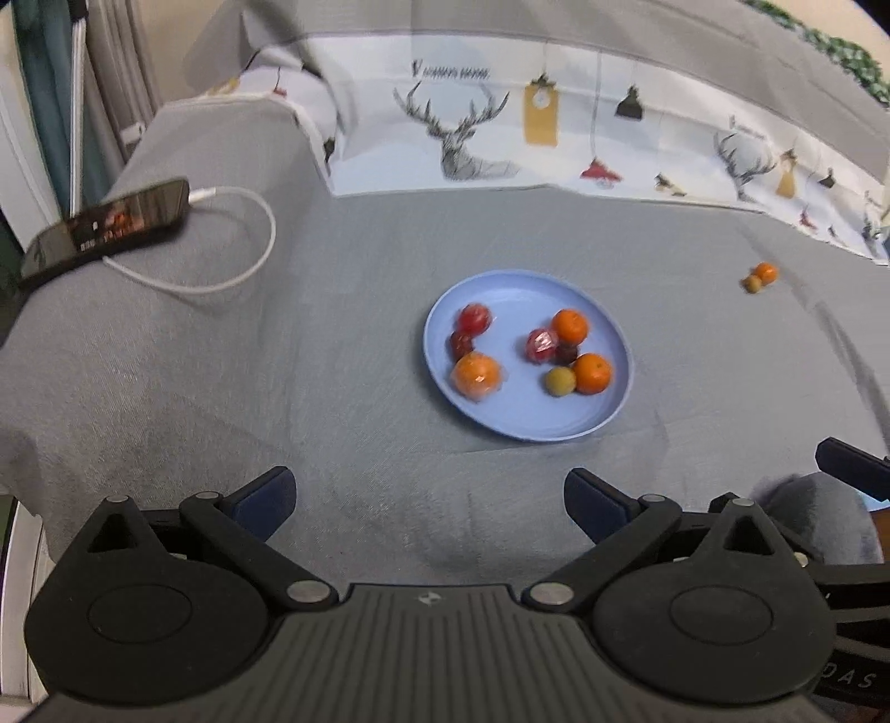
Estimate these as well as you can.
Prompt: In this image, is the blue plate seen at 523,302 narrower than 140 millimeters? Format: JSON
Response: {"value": false}

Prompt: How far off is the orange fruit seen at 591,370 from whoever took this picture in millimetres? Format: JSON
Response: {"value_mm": 352}

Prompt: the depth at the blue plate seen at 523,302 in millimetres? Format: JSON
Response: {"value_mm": 423}

